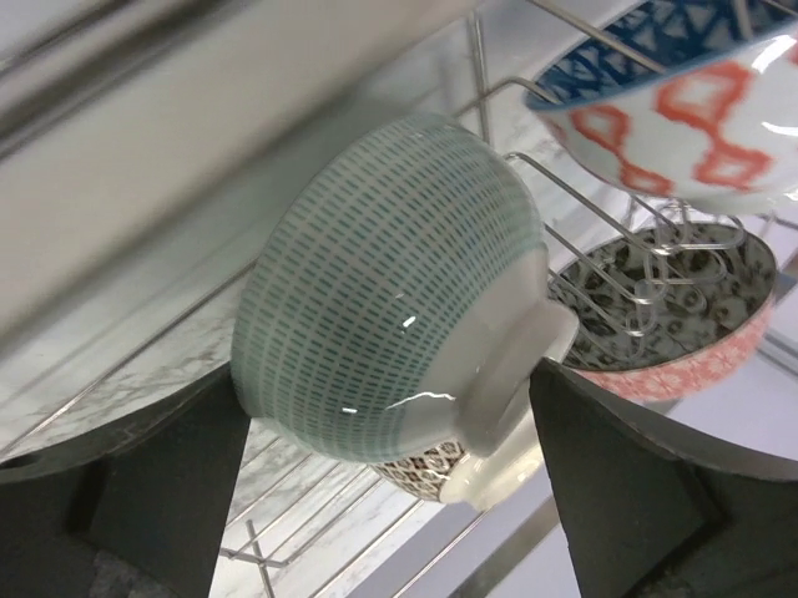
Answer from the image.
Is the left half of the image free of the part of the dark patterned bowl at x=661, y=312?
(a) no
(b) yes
(b) yes

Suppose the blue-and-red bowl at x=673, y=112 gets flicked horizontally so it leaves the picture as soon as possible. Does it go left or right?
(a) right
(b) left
(a) right

